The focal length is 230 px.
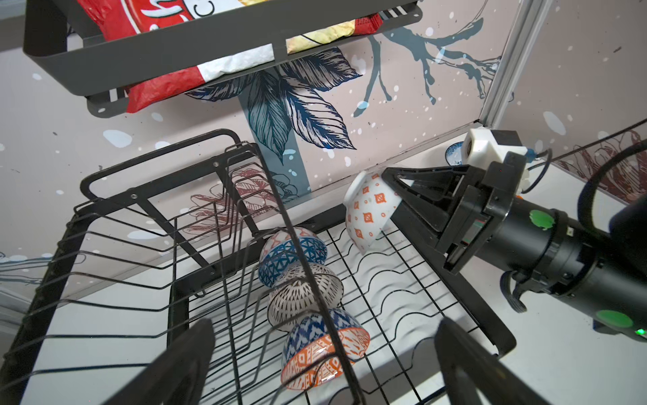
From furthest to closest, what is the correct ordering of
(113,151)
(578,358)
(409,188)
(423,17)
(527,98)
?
(527,98) → (423,17) → (113,151) → (578,358) → (409,188)

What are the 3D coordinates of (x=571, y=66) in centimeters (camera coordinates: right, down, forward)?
(53.4, -26.2, 48.5)

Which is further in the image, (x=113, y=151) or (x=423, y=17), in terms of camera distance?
(x=423, y=17)

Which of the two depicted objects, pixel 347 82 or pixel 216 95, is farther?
pixel 347 82

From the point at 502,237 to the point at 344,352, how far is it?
14.2 centimetres

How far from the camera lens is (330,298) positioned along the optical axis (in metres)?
0.322

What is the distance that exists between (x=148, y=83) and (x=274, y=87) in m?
0.238

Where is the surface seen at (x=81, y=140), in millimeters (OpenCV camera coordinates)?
(-375, -84, 353)

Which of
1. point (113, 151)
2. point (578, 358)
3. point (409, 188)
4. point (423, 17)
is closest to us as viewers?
point (409, 188)

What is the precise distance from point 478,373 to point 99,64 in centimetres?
30.3

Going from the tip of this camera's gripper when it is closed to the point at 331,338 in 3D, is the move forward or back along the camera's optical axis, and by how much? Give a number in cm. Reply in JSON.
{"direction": "forward", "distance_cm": 3.5}

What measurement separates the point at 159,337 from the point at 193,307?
6.8 centimetres

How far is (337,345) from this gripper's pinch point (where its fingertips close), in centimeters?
4.3

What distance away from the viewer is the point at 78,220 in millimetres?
239

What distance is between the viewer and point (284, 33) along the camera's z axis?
0.234 metres

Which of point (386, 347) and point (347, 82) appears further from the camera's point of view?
point (347, 82)

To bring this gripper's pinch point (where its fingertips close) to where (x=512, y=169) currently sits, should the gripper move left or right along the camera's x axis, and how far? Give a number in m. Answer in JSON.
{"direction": "right", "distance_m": 0.142}

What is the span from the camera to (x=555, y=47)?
49.6 cm

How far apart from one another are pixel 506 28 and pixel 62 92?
854 mm

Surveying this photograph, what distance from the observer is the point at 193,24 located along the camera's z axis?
7.62 inches

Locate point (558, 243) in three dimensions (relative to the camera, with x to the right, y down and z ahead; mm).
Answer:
(164, 30, 157)

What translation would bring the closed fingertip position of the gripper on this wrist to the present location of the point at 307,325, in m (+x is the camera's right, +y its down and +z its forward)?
(-0.017, 0.089, 0.169)

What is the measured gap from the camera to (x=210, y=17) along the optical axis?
0.195 metres

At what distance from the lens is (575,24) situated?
1.502 feet

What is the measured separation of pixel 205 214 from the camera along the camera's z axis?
1.700 feet

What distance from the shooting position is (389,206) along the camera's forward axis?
0.752 feet

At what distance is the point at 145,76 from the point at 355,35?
8.86 inches
